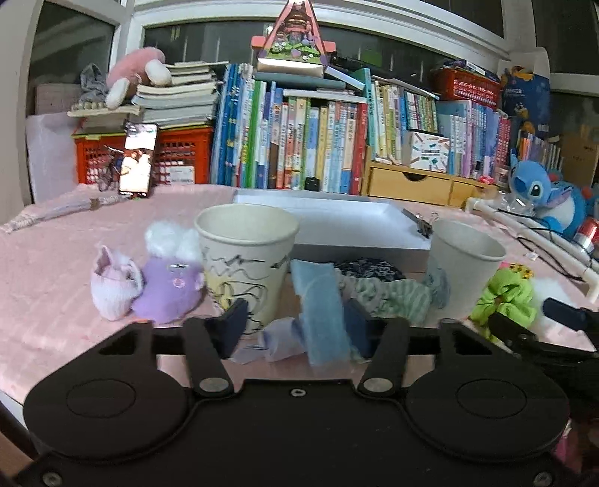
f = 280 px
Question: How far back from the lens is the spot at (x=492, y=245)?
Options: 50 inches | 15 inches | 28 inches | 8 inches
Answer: 8 inches

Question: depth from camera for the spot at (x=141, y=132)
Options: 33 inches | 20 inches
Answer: 20 inches

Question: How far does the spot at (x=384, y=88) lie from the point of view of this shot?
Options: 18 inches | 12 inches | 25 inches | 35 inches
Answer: 25 inches

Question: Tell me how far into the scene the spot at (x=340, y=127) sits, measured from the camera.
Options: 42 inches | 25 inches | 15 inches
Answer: 25 inches

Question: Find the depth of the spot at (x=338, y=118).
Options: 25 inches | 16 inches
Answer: 25 inches

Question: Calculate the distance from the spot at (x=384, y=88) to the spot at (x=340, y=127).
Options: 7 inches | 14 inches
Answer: 7 inches

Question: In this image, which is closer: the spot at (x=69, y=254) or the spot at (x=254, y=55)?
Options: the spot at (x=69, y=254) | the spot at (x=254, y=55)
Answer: the spot at (x=69, y=254)

